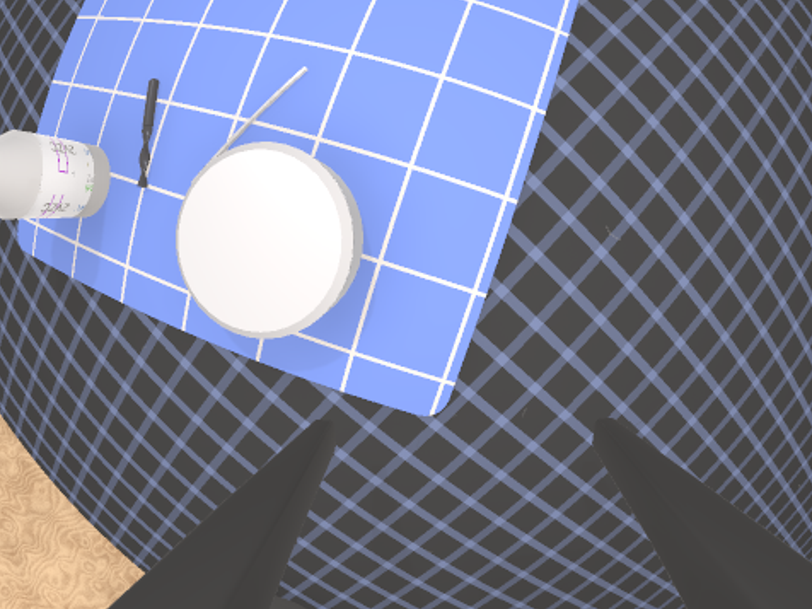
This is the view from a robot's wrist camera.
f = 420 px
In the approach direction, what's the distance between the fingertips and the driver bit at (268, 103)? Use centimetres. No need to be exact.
6 cm

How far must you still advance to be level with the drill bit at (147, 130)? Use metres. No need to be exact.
0.05 m

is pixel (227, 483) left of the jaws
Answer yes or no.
Yes

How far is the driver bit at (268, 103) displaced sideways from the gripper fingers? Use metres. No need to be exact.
Left 0.10 m

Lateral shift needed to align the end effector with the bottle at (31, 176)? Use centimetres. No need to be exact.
Left 20 cm

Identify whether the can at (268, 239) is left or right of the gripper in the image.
Left

